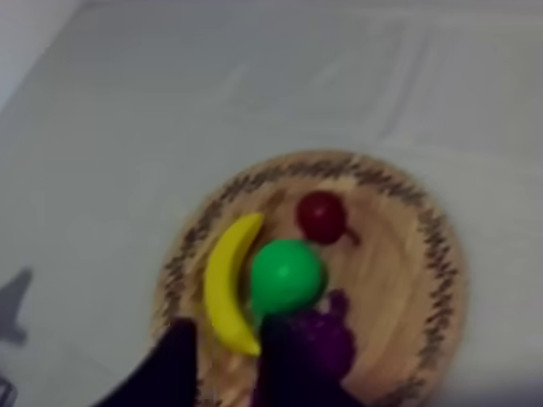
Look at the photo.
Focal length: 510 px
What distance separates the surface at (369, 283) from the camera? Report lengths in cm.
44.6
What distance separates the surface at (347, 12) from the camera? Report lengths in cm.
62.4
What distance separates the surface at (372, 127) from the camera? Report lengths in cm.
52.5
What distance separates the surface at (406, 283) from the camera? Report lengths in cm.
43.1
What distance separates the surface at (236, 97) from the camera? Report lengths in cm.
61.9
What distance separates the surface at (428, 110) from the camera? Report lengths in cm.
51.2
